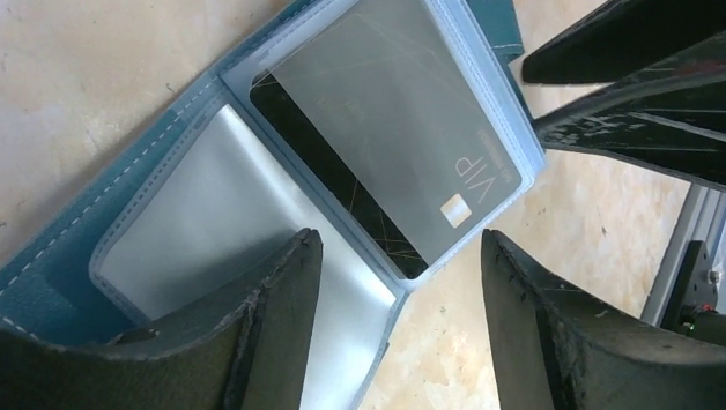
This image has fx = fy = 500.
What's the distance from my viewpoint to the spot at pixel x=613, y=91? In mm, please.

Looks like 149 millimeters.

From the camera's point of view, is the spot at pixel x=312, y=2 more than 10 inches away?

No.

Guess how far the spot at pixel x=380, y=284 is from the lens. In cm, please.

17.0 centimeters, roughly.

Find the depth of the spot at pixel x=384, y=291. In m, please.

About 0.171 meters.

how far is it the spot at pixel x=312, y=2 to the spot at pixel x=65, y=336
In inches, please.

Best guess: 3.9 inches.

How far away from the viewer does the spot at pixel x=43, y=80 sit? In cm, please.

It's about 11.3 centimeters away.

